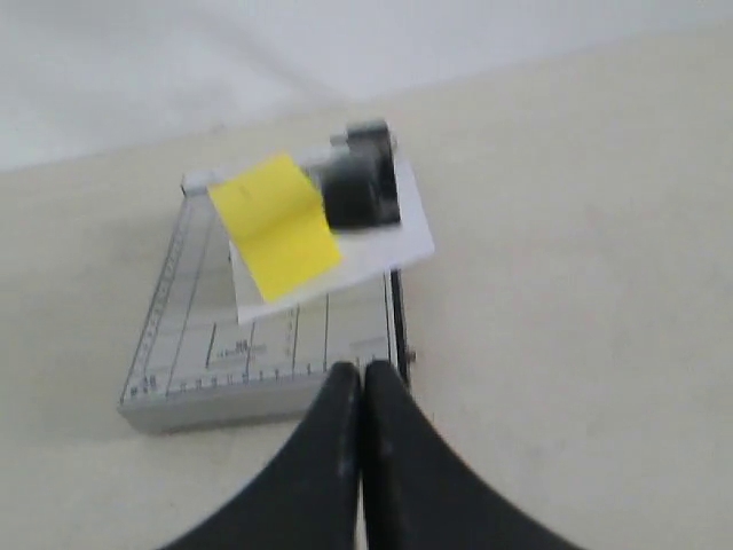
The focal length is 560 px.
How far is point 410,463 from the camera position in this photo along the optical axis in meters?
0.079

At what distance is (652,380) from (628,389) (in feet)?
0.048

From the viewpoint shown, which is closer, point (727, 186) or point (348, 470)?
point (348, 470)

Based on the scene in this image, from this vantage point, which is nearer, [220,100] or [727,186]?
[727,186]

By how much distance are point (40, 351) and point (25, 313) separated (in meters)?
0.056

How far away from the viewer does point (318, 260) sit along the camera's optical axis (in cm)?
38.6

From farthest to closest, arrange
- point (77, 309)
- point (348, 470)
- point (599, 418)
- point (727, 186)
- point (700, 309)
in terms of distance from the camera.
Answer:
point (77, 309)
point (727, 186)
point (700, 309)
point (599, 418)
point (348, 470)

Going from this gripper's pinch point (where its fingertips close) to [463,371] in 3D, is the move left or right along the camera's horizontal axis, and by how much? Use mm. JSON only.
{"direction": "right", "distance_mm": 63}

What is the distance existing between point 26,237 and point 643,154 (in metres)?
0.577

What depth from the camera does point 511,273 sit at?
0.405 meters

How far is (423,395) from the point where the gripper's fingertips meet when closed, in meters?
0.244

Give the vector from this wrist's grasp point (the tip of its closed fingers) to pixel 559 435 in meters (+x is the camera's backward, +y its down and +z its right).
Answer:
(-0.200, 0.072, 0.110)

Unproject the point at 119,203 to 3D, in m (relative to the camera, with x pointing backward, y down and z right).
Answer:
(-0.579, -0.049, -0.250)

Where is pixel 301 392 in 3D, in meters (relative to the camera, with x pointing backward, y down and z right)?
(-0.341, 0.085, -0.038)

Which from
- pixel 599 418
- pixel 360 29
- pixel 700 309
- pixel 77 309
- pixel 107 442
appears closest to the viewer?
pixel 599 418

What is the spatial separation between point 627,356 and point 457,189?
0.196m

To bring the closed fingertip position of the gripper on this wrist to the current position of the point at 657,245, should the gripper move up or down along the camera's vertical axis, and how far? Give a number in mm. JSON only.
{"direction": "up", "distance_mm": 36}

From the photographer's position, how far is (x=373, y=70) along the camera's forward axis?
584 millimetres

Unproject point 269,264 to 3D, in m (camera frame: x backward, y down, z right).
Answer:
(-0.366, 0.008, -0.062)

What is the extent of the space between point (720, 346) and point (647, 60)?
0.323 meters

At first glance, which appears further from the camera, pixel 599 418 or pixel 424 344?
pixel 424 344

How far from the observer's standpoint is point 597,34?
55.8 cm

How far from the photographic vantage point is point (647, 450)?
0.305 meters

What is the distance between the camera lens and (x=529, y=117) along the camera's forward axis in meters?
0.526

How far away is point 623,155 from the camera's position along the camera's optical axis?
1.518ft

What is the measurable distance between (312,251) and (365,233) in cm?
5.1

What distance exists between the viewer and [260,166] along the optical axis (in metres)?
0.390
